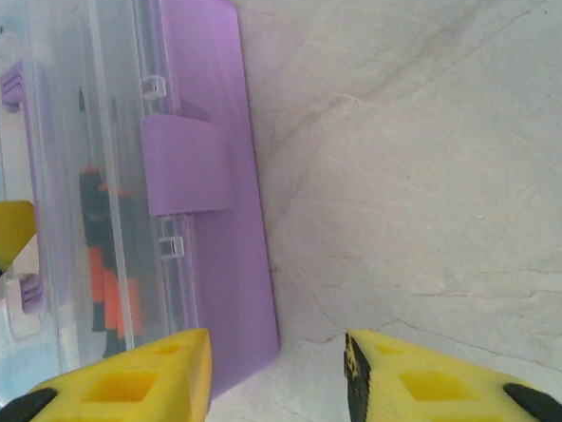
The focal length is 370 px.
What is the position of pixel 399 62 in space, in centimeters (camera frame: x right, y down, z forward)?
(5.8, -7.3, 18.3)

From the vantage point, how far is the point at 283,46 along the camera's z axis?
0.23m

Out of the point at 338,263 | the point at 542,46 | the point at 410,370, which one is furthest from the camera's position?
the point at 338,263

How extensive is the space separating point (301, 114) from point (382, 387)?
0.590ft

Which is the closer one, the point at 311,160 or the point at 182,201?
the point at 182,201

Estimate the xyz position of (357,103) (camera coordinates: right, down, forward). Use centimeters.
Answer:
(4.0, -5.7, 19.8)

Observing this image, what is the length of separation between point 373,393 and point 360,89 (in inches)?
6.42

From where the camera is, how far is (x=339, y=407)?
21.5 cm

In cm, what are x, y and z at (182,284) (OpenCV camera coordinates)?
(-4.9, 3.7, 18.6)

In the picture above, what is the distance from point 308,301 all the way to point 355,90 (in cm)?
12.4

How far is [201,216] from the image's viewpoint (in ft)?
0.65

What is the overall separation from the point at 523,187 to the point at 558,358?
0.07 meters

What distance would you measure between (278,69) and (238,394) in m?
0.23

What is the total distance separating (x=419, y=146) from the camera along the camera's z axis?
0.18 metres

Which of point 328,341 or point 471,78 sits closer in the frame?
point 471,78

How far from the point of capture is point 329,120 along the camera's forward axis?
209 mm

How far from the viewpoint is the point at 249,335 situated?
217 mm

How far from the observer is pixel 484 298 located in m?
0.17

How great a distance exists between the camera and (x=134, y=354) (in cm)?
7.5

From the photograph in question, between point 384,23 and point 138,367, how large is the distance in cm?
18.8

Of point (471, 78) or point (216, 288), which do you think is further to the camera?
point (216, 288)

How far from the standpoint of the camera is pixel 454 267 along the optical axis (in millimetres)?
172

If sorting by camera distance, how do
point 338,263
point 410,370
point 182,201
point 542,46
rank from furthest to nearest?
1. point 338,263
2. point 182,201
3. point 542,46
4. point 410,370
